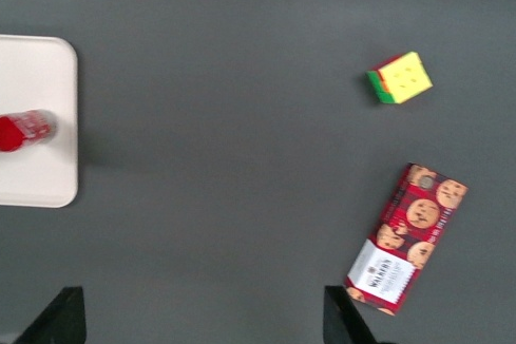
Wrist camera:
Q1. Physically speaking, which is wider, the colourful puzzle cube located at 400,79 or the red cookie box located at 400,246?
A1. The red cookie box.

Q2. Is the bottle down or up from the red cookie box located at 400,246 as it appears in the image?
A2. Up.

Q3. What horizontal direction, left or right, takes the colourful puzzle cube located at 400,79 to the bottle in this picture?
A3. Left.

